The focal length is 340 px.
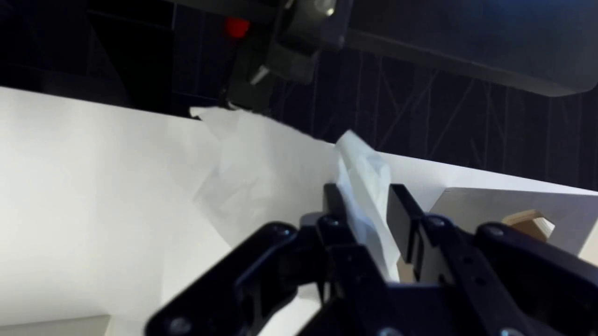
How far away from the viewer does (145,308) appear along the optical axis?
0.818 feet

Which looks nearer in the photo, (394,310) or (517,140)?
(394,310)

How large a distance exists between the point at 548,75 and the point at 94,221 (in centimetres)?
30.0

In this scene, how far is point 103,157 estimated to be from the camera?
239 millimetres

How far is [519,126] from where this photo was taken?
1594 mm

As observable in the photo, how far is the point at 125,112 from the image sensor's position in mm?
244

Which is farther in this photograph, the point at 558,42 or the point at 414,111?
the point at 414,111

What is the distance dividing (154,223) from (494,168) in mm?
1612

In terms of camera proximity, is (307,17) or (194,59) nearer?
(307,17)

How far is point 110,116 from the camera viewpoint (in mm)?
240

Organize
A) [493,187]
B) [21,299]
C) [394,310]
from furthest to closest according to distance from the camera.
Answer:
[493,187]
[21,299]
[394,310]

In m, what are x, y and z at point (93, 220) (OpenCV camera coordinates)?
(-0.144, 0.035, 0.237)

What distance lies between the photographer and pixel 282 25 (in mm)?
103

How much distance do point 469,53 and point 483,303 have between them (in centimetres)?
13.6

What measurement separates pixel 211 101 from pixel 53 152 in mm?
812

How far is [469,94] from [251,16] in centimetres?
156.5

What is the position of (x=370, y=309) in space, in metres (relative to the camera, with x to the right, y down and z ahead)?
(0.015, 0.031, 0.076)

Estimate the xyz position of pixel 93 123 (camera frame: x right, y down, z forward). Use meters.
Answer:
(-0.144, -0.031, 0.236)

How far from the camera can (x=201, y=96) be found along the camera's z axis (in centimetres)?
100.2

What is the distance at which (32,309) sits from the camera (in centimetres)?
22.4

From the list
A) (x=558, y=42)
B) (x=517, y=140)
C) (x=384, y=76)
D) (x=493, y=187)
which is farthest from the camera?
(x=517, y=140)

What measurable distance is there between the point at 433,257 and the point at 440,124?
143.2 centimetres

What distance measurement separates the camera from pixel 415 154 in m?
1.38
